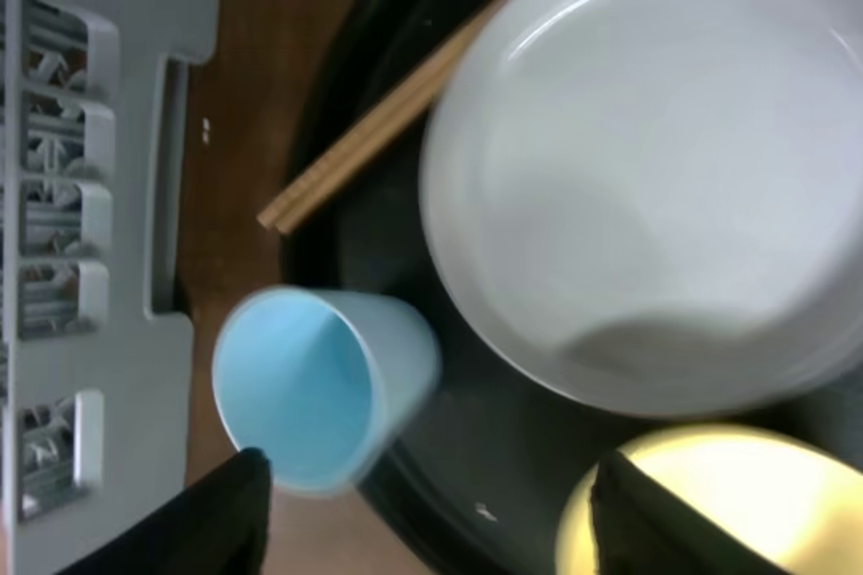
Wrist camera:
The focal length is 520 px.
1. Would the black tray at <472, 479> be too far for the gripper if its fingertips can move just 0.13m? (Y/N)
Y
2. If the robot picked up the yellow bowl at <820, 519>, would it need to carry it left or right to reach the plate at <681, 174>?
left
3. If someone slid the plate at <681, 174> over to the black tray at <472, 479>, would it travel up or down in the frame?
down
